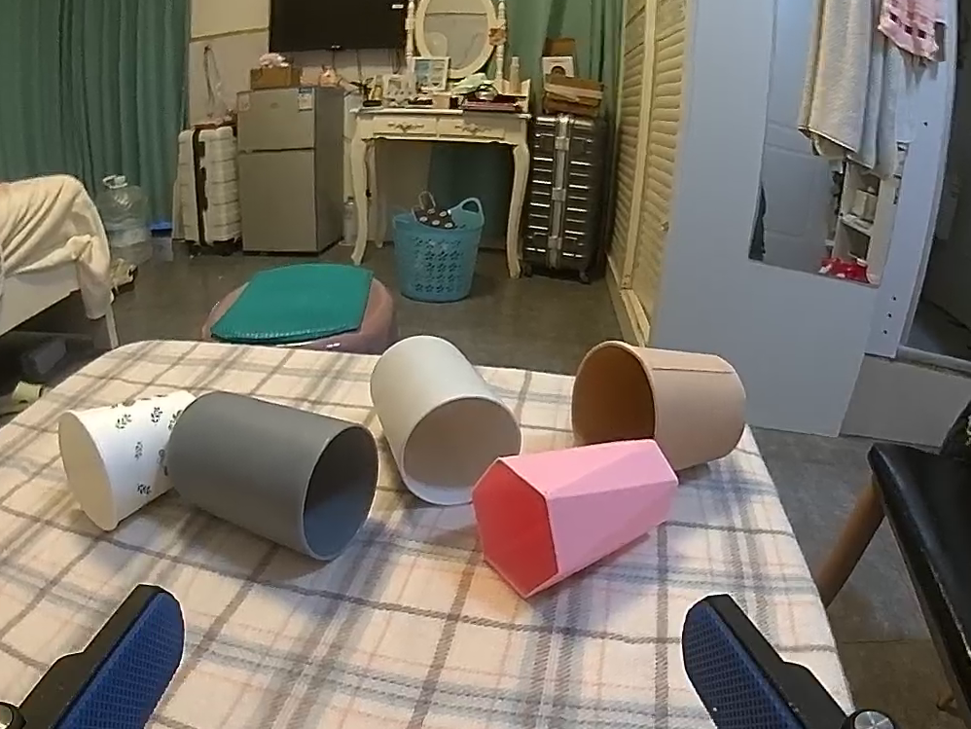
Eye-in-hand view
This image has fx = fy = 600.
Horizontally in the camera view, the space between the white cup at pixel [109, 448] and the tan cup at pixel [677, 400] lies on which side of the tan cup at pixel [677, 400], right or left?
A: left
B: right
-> A
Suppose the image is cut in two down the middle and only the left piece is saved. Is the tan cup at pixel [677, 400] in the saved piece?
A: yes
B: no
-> B
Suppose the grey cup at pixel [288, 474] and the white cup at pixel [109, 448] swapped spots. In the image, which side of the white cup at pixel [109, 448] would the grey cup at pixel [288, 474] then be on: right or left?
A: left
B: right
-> A
